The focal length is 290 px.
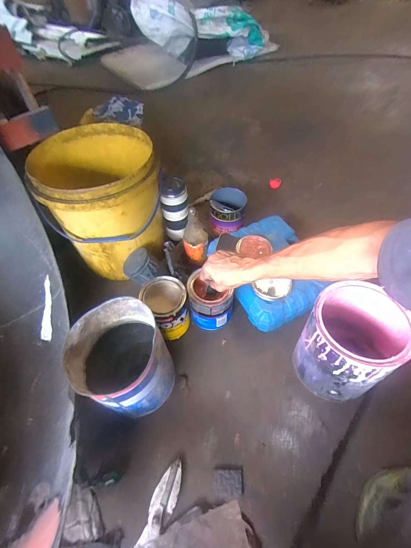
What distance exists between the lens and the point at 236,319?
2.302ft

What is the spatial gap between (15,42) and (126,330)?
2.237 m

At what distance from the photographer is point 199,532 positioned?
0.285 metres

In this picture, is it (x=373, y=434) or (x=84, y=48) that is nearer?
(x=373, y=434)

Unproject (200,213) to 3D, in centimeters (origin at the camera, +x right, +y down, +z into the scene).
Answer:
(-1.6, -19.4, 92.6)

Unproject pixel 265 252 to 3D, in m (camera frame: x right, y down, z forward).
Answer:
(0.155, -0.055, 0.742)

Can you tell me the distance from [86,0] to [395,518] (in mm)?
2969

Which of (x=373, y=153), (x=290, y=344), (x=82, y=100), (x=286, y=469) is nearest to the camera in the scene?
(x=286, y=469)

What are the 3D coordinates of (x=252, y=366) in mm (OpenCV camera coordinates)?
(105, 207, 645)

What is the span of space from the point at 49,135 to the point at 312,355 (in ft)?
2.438

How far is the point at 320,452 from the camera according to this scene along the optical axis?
0.534 m

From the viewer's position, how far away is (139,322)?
59.7cm

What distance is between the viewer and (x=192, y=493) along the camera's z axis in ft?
1.646

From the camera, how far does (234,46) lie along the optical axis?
162.9 cm

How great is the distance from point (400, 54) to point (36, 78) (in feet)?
6.571

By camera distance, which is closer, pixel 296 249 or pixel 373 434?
pixel 296 249

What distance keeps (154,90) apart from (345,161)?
1.017m

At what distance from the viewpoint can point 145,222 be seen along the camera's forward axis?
67.1cm

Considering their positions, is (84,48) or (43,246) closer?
(43,246)

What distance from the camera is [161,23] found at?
1.401m

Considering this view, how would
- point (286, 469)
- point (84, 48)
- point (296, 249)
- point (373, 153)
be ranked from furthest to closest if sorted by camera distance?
point (84, 48) → point (373, 153) → point (286, 469) → point (296, 249)

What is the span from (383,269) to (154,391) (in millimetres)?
419

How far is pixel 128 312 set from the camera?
0.569 metres
